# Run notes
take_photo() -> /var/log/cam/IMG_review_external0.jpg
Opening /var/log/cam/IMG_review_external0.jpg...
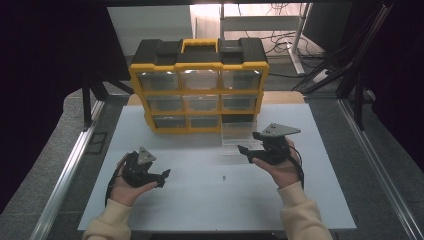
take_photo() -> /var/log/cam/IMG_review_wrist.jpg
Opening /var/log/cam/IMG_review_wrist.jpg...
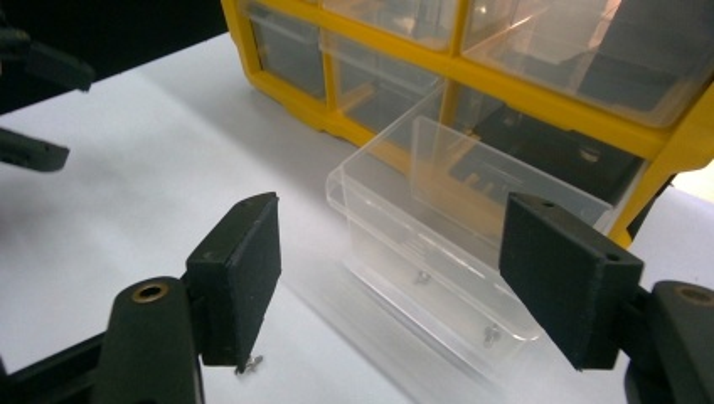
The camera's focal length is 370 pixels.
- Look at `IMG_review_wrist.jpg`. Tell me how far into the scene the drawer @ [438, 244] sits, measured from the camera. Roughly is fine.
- About 16 centimetres
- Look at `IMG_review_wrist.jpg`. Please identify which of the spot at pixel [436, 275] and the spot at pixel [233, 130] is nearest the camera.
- The spot at pixel [436, 275]
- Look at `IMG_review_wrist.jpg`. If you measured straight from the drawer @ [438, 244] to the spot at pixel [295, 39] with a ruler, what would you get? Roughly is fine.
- About 26 centimetres
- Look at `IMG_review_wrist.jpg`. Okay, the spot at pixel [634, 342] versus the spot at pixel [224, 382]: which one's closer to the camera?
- The spot at pixel [634, 342]
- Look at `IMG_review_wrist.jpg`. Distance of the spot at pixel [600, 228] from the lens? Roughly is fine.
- About 17 centimetres
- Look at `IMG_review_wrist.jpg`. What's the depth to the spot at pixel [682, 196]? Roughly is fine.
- About 30 centimetres
